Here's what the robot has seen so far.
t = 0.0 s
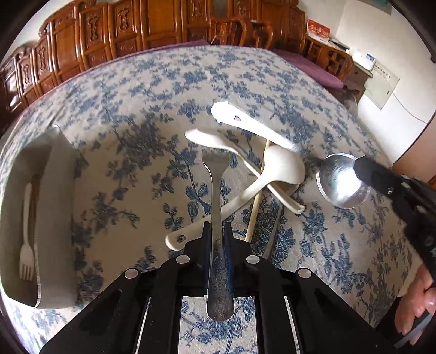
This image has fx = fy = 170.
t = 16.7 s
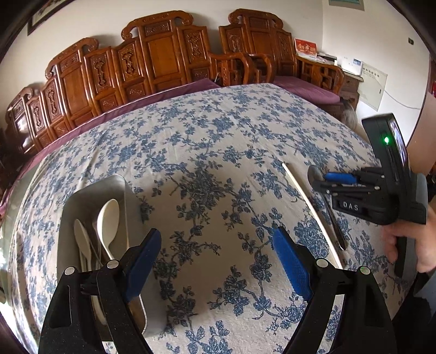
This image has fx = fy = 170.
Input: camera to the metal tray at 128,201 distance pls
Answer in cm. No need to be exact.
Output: The camera is 18 cm from the metal tray at 128,201.
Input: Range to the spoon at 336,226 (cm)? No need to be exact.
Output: 19 cm.
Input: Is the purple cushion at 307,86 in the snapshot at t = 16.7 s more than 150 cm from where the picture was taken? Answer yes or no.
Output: No
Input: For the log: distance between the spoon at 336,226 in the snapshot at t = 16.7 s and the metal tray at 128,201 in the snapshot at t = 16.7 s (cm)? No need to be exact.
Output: ~28 cm
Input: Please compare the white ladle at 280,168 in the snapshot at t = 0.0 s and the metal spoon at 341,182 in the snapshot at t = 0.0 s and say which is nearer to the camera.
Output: The metal spoon, I think.
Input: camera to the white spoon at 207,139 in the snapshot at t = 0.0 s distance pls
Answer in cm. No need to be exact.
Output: I'd estimate 17 cm.
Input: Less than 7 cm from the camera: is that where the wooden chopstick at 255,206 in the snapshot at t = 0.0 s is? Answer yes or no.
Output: No
